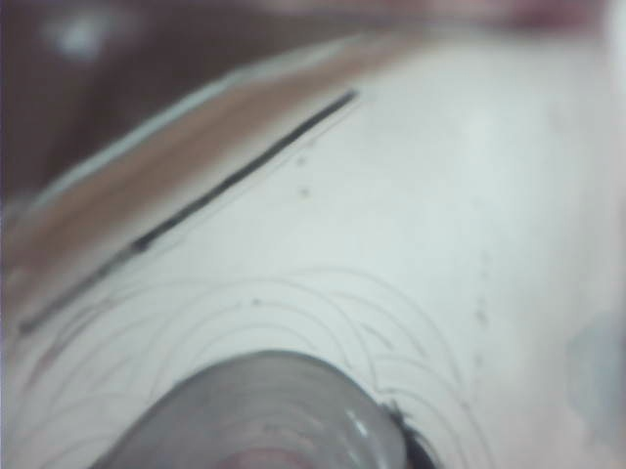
depth of the spot at pixel x=219, y=147
No need to be exact. Reply in plain English.
Its depth is about 0.41 m.
how far apart the spot at pixel x=219, y=147 and the spot at pixel x=56, y=362
No need to be exact. Reply in plain English.
roughly 0.22 m
Can you tell how far the spot at pixel x=245, y=298 is from the camera? No need to be exact. Reply in plain English.
I'd estimate 0.30 m.
Which is closer: the spot at pixel x=121, y=246, the spot at pixel x=56, y=362? Reply in plain English.
The spot at pixel x=56, y=362 is in front.
0.1 m: is the spot at pixel x=479, y=202 farther than that from the camera?
yes
How far from the camera would you say the spot at pixel x=483, y=165 is? No need to be exact. Reply in plain English.
0.33 m.
How far apart, point to point, are the spot at pixel x=483, y=165 and the spot at pixel x=67, y=348? No need to be exact. Reply in plain English.
About 0.32 m.
